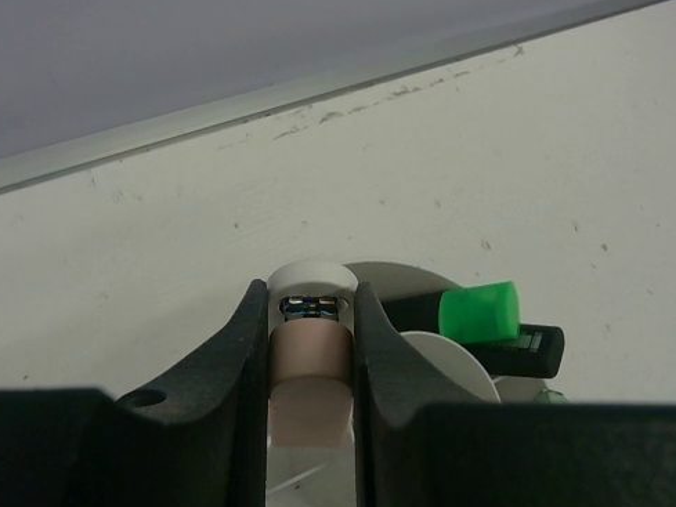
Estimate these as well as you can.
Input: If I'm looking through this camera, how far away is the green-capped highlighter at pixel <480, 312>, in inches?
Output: 9.2 in
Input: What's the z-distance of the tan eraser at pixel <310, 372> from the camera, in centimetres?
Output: 11.8 cm
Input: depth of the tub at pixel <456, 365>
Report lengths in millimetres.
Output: 209 mm
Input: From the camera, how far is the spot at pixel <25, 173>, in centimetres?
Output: 32.9 cm
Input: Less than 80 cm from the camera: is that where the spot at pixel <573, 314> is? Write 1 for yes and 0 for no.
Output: 1
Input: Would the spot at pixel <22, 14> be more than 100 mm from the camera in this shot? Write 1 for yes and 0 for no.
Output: 1
